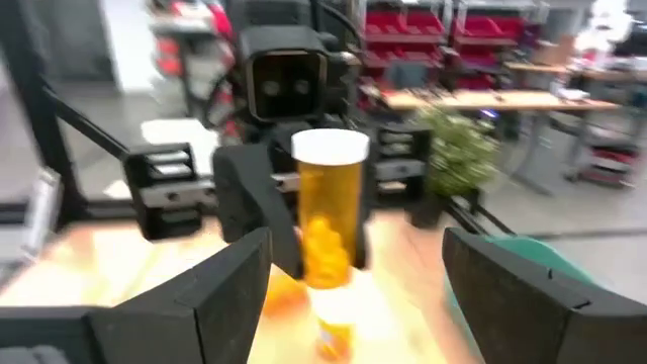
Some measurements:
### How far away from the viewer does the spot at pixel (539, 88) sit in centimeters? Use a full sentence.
Measured from the camera, the spot at pixel (539, 88) is 331.4 centimetres away.

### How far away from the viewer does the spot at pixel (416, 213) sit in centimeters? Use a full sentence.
Measured from the camera, the spot at pixel (416, 213) is 60.4 centimetres away.

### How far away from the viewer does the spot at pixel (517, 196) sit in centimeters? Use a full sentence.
Measured from the camera, the spot at pixel (517, 196) is 275.7 centimetres away.

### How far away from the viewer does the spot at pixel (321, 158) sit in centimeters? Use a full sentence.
Measured from the camera, the spot at pixel (321, 158) is 10.9 centimetres away.

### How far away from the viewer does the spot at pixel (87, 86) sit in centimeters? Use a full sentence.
Measured from the camera, the spot at pixel (87, 86) is 460.3 centimetres away.

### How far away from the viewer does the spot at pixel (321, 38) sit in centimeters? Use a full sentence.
Measured from the camera, the spot at pixel (321, 38) is 19.1 centimetres away.

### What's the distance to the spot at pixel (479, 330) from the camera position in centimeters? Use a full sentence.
The photo places the spot at pixel (479, 330) at a depth of 8.5 centimetres.

